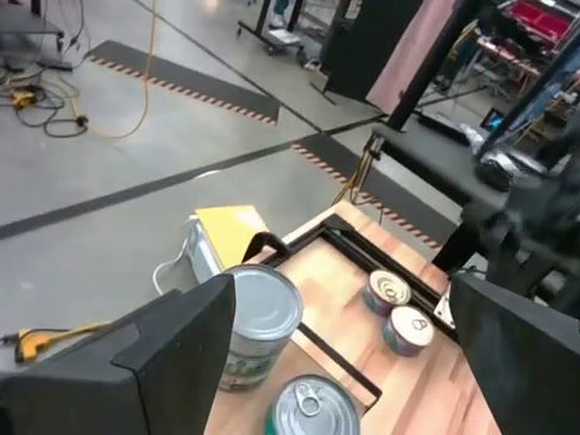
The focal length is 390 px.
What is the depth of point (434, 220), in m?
2.828
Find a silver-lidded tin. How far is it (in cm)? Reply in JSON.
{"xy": [270, 302], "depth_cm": 35.8}
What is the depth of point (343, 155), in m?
3.127
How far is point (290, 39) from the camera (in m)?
4.488
